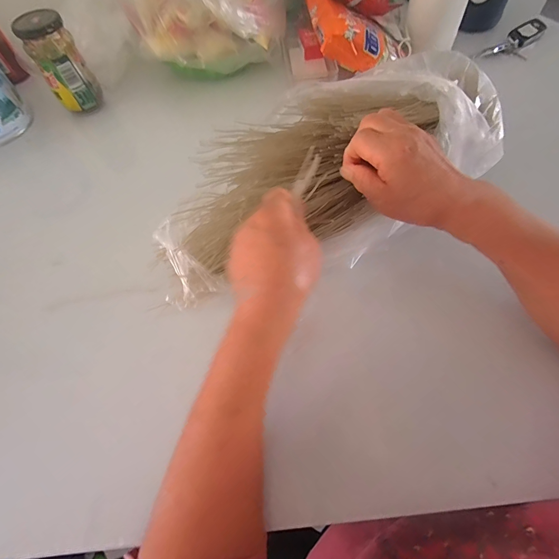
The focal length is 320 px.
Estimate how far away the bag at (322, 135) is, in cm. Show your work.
Edge pixels: (154, 232), (504, 131)
True size ≈ 38.6 cm
Size in the image = √((504 - 154)² + (232 - 131)²) = 364 px
Distance = focal length · true size / size in the image = 320 · 38.6 / 364 = 33.9 cm
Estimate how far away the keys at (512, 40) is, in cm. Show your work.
Edge pixels: (478, 58), (538, 18)
True size ≈ 12.2 cm
Size in the image = √((538 - 478)² + (58 - 18)²) = 72 px
Distance = focal length · true size / size in the image = 320 · 12.2 / 72 = 54.2 cm
